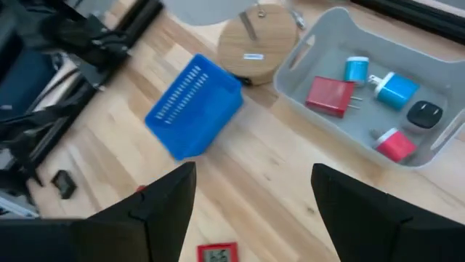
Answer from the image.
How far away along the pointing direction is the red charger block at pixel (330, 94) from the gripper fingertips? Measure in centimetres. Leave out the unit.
23.2
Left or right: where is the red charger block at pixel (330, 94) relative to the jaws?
right
